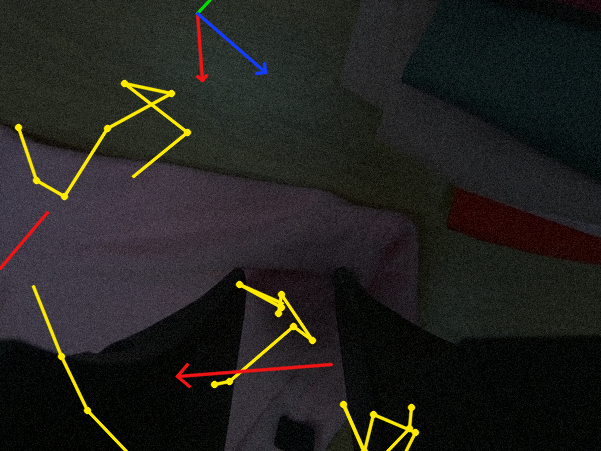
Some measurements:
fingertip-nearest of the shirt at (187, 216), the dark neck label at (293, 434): the shirt
